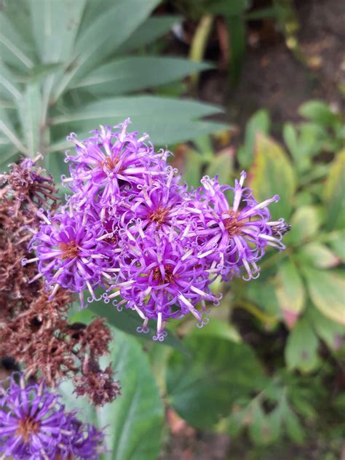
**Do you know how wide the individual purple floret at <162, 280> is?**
0.02 m

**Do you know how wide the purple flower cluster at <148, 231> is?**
0.05 m

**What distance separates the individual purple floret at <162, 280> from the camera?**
0.15 m

